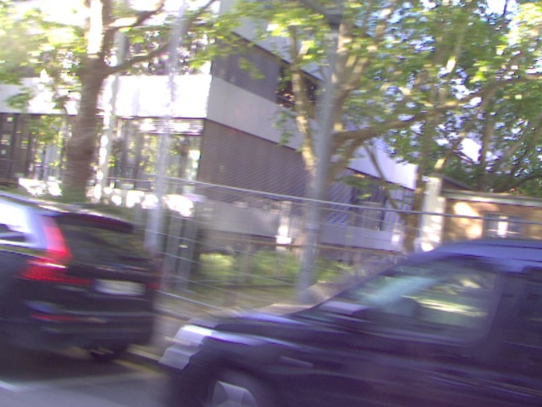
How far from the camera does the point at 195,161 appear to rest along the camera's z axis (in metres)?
28.5

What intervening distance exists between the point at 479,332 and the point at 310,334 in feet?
3.49

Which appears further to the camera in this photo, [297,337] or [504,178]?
[504,178]

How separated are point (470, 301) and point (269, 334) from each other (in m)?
1.31

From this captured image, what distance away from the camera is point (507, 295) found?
12.6 feet

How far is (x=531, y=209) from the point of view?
22.2 m

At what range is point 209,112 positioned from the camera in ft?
89.5

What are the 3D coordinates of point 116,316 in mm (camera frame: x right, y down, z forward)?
(-1471, 1040, 6383)

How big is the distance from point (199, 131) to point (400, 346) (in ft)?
78.5

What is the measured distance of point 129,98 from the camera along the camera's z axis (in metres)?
29.5

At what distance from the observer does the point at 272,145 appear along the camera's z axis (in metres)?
31.4

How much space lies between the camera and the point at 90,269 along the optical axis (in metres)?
6.16

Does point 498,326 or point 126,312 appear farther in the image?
point 126,312

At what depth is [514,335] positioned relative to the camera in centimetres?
380

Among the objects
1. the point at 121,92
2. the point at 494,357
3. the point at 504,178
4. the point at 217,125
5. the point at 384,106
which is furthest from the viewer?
the point at 504,178

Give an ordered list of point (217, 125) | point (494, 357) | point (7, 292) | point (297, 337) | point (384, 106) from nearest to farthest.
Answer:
1. point (494, 357)
2. point (297, 337)
3. point (7, 292)
4. point (384, 106)
5. point (217, 125)

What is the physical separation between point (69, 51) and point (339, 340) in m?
11.6

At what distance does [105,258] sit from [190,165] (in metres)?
22.4

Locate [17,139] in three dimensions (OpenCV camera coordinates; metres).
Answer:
(-14.58, -3.50, 39.38)

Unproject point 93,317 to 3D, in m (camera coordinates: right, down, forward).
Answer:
(-1.62, 1.02, 6.15)

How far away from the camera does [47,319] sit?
588 cm

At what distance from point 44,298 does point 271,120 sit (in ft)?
69.1

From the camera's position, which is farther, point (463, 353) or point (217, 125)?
point (217, 125)
